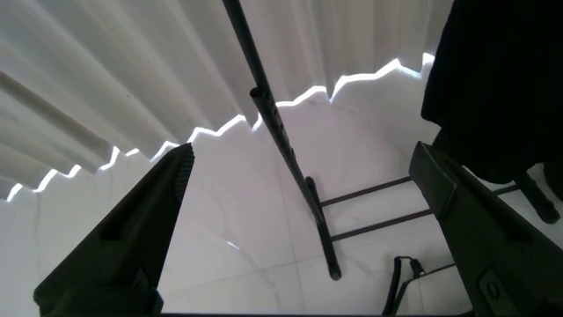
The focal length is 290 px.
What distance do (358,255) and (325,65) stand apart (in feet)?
2.56

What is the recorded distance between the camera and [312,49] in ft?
3.87

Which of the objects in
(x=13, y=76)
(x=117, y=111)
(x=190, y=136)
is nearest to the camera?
(x=13, y=76)

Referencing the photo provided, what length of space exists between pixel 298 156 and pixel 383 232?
1.494 ft

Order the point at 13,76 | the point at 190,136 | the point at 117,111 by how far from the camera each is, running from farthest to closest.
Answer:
the point at 190,136, the point at 117,111, the point at 13,76

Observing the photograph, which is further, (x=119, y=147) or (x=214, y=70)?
(x=119, y=147)

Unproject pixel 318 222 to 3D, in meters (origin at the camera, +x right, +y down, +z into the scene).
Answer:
(0.144, 0.225, 1.031)

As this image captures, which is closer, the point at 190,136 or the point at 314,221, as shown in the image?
the point at 314,221

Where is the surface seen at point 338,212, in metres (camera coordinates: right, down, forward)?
(0.225, 0.201, 1.087)

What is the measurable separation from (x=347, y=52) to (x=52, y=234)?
159.9 cm

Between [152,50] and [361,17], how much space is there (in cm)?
80.9

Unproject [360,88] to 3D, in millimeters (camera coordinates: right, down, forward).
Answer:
(380, -333, 1337)

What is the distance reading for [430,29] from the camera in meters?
1.20

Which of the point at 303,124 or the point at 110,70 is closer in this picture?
the point at 110,70

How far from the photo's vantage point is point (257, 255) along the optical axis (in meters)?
1.07

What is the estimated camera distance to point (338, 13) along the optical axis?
106.9 cm

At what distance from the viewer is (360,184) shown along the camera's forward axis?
1122 mm

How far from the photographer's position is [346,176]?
1152mm

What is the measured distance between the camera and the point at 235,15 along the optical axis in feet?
1.09

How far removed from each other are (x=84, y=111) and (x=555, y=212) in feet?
5.86

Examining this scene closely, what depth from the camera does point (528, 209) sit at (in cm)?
93.7

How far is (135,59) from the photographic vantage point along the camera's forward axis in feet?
3.57

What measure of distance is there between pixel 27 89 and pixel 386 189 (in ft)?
4.83
